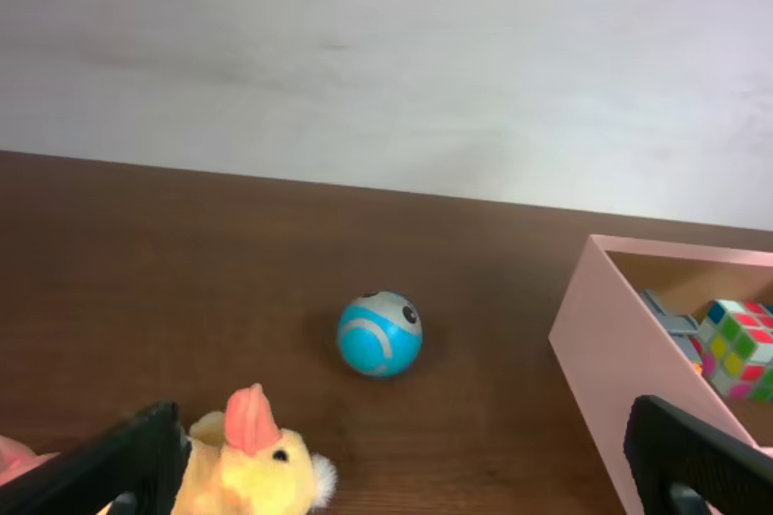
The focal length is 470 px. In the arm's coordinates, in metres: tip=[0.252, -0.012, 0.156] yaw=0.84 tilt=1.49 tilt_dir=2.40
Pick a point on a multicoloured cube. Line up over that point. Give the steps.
Multicoloured cube: at (763, 356)
Where the gripper would land: below the picture
Error right in the picture: about 0.277 m
Error up in the picture: about 0.191 m
Picture right, in the arm's axes = (cos(yaw), sin(yaw)) = (cos(0.84), sin(0.84)) = (0.667, 0.745)
Picture up, in the arm's axes = (-sin(yaw), cos(yaw)) = (-0.745, 0.667)
Move = error right * picture right + error up * picture up = 0.277 * (0.667, 0.745) + 0.191 * (-0.745, 0.667) = (0.042, 0.334) m
Goal = tip + move = (0.252, -0.012) + (0.042, 0.334) = (0.294, 0.322) m
Length of the move = sqrt(0.042^2 + 0.334^2) = 0.337 m
Lined up to begin with (within 0.02 m)? 0.337 >= 0.02, so no
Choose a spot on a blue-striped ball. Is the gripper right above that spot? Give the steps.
Blue-striped ball: at (378, 336)
Where the gripper would land: below the picture
Error right in the picture: about -0.004 m
Error up in the picture: about 0.166 m
Picture right, in the arm's axes = (cos(yaw), sin(yaw)) = (cos(0.84), sin(0.84)) = (0.667, 0.745)
Picture up, in the arm's axes = (-sin(yaw), cos(yaw)) = (-0.745, 0.667)
Move = error right * picture right + error up * picture up = -0.004 * (0.667, 0.745) + 0.166 * (-0.745, 0.667) = (-0.126, 0.108) m
Goal = tip + move = (0.252, -0.012) + (-0.126, 0.108) = (0.126, 0.096) m
Length of the move = sqrt((-0.126)^2 + 0.108^2) = 0.166 m
Lined up (within 0.02 m)? 0.166 >= 0.02, so no
